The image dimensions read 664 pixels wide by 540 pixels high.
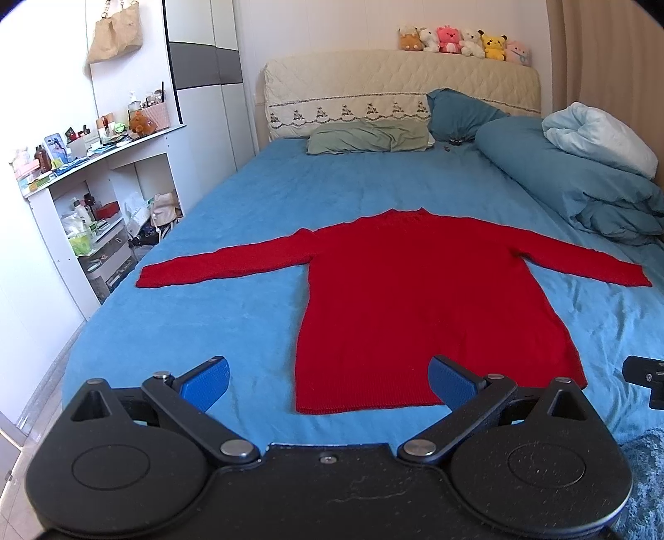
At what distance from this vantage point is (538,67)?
4.334 ft

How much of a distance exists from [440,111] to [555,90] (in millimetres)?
744

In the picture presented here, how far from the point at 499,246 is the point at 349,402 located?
518mm

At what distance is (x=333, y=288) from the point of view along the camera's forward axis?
0.56 m

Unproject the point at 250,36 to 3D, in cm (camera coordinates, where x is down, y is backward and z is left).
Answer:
(-177.5, -158.8, 55.2)

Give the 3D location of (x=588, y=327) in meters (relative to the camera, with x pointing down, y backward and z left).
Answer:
(0.072, -0.419, -0.478)

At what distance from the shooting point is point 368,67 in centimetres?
158.3

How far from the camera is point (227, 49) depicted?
4.794 ft

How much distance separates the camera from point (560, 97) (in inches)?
42.70

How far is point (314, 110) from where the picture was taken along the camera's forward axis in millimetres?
1761

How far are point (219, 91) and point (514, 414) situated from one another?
1.94 m

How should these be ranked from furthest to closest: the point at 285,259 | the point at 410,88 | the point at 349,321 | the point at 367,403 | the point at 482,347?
1. the point at 410,88
2. the point at 285,259
3. the point at 349,321
4. the point at 482,347
5. the point at 367,403

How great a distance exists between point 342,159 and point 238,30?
141.4cm

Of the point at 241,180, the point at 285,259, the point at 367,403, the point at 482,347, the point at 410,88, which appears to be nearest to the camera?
the point at 367,403

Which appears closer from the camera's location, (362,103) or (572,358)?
(572,358)

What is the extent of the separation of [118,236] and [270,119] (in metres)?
1.25

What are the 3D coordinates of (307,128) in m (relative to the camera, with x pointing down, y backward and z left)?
(-1.042, -1.829, 0.144)

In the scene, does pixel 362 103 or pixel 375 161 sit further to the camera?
pixel 362 103

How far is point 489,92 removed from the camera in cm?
150.1

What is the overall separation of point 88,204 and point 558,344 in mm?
1760

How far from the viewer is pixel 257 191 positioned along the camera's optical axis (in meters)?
1.08

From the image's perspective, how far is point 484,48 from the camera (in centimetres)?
139.4

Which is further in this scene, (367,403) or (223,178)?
(223,178)
